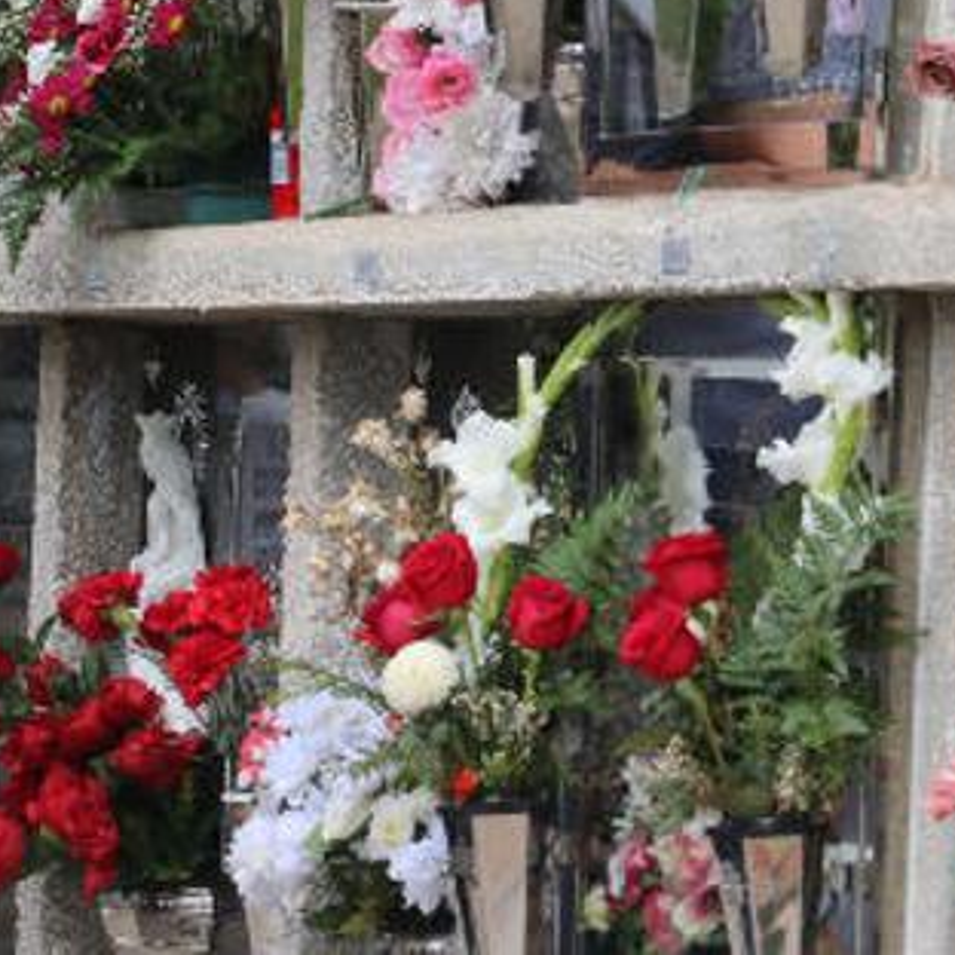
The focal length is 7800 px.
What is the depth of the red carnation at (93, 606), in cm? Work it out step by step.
Edge pixels: (56, 602), (139, 602)
Physical span ≈ 11.7 cm
Apparent span = 139 - 56 = 83 px
Distance from the camera = focal length · physical span / apparent span = 7800 · 11.7 / 83 = 1099.5 cm
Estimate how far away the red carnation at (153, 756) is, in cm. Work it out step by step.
Edge pixels: (109, 756), (196, 755)
Physical span ≈ 12.0 cm
Apparent span = √((196 - 109)² + (756 - 755)²) = 87 px
Distance from the camera = focal length · physical span / apparent span = 7800 · 12.0 / 87 = 1075.9 cm
